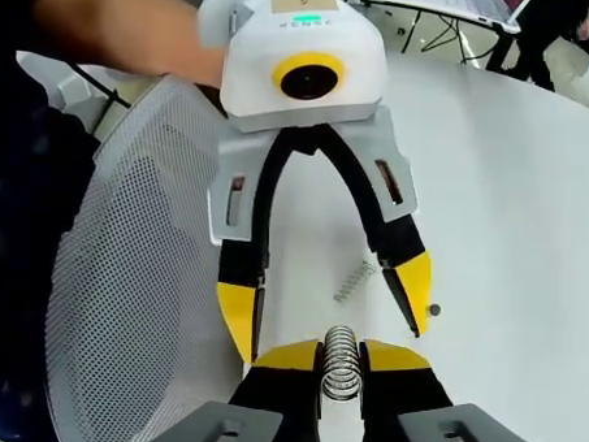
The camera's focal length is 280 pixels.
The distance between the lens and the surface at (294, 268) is 28.9 cm.
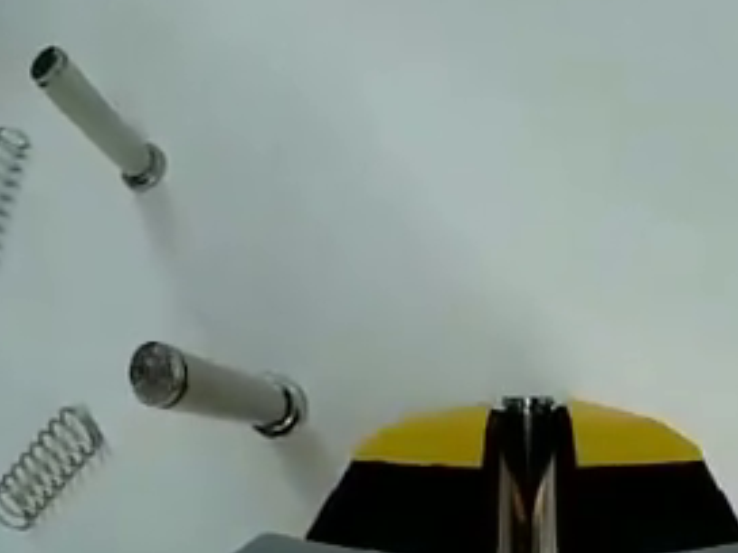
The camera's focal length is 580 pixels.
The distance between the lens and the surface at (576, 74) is 15.7 cm.
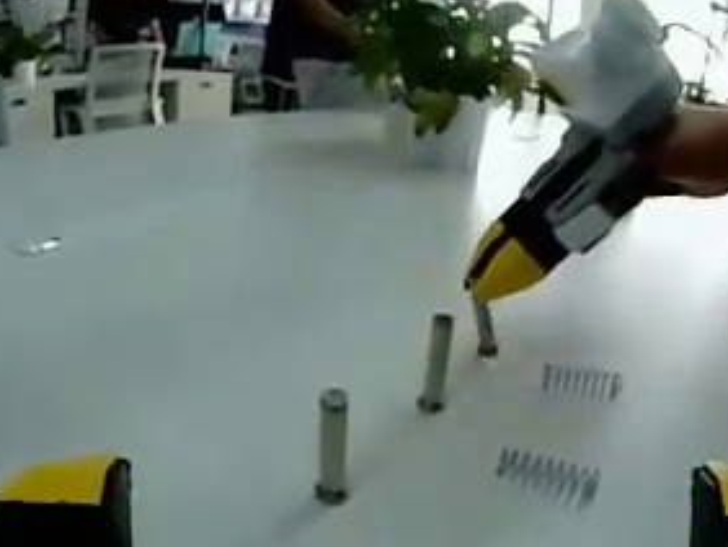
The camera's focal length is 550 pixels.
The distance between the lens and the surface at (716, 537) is 7.0 cm.
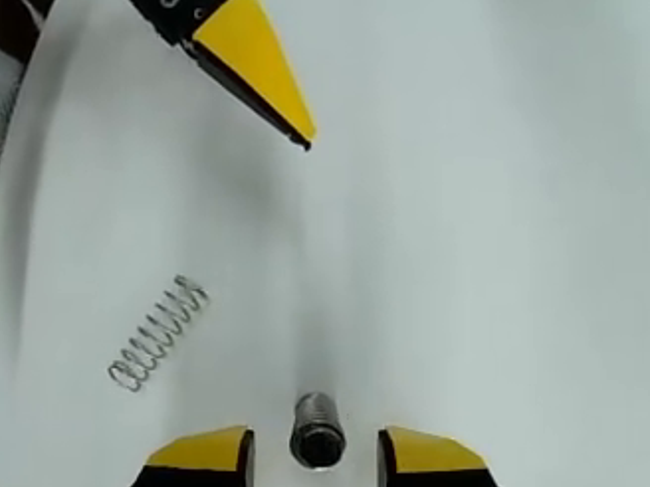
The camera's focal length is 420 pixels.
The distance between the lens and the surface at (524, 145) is 19.5 cm.
